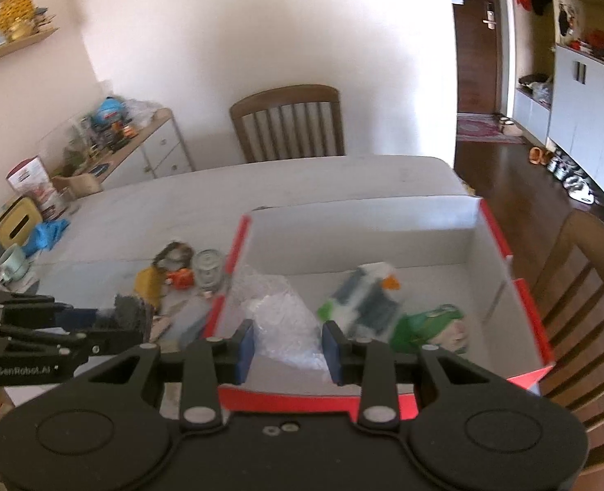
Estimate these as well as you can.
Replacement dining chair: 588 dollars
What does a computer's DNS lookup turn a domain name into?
An IP address
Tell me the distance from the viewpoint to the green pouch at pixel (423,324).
267 millimetres
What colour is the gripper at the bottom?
The gripper is black.
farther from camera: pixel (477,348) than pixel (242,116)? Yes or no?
no
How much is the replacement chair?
The replacement chair costs 588 dollars.
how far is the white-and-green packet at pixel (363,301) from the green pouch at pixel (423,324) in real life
70 millimetres
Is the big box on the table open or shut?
The big box on the table is open.
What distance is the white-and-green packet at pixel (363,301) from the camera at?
309 millimetres
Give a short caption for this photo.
Robot gripper over a cluttered dining table
